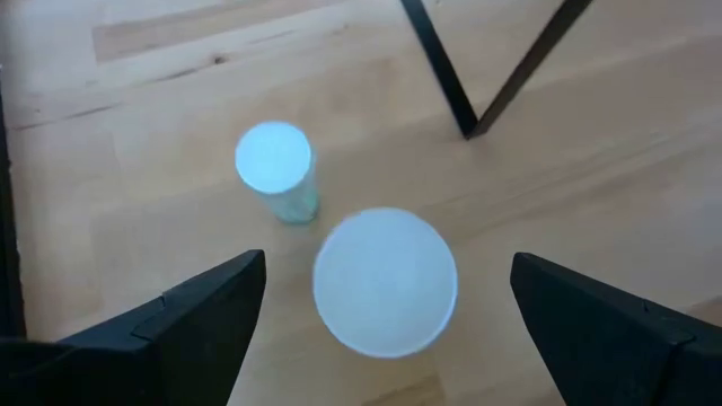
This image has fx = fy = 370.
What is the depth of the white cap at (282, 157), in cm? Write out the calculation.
Physical span: about 2.8 cm
Endpoints: (235, 157), (311, 157)
Span in the image = 311 - 235 = 76 px
Depth = focal length * physical span / span in the image = 370 * 2.8 / 76 = 13.6 cm
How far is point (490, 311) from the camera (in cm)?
18.5
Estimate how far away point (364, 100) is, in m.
0.214
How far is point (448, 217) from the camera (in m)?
0.197
